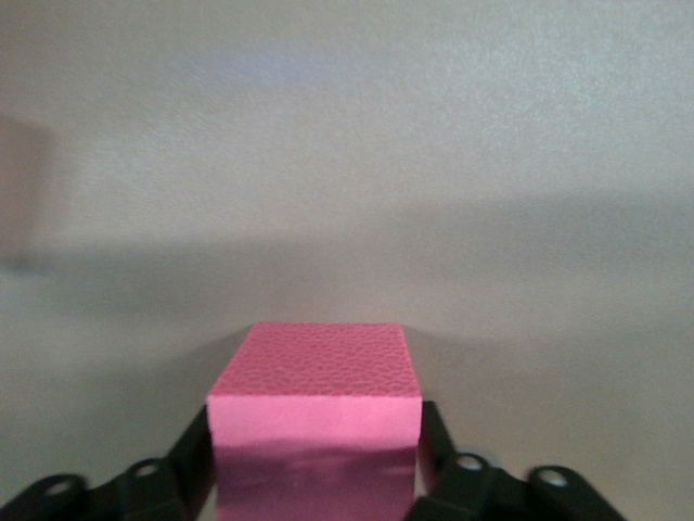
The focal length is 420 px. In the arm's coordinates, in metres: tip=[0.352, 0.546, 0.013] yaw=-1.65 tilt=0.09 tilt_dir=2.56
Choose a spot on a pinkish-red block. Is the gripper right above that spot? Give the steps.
Pinkish-red block: pixel (312, 418)
Where the gripper would land: (321, 415)
Offset right in the picture: about 0.003 m
Offset up in the picture: about 0.024 m
Picture right, in the arm's axes = (cos(yaw), sin(yaw)) = (cos(-1.65), sin(-1.65)) = (-0.079, -0.997)
Picture up, in the arm's axes = (-sin(yaw), cos(yaw)) = (0.997, -0.079)
Move = offset right * picture right + offset up * picture up = 0.003 * (-0.079, -0.997) + 0.024 * (0.997, -0.079) = (0.024, -0.005) m
New position = tip + move = (0.352, 0.546) + (0.024, -0.005) = (0.376, 0.541) m
Distance to move = sqrt(0.024^2 + (-0.005)^2) = 0.025 m
Lined up (within 0.02 m)? 0.025 >= 0.02, so no
